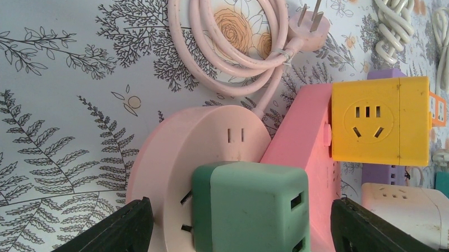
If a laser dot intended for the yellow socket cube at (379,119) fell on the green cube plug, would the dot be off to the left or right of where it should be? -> left
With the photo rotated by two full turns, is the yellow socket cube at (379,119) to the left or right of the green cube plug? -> right
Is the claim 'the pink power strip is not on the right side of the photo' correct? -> no
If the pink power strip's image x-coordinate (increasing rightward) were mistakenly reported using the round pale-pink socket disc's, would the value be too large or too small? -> too small
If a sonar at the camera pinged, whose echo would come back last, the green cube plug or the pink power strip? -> the pink power strip
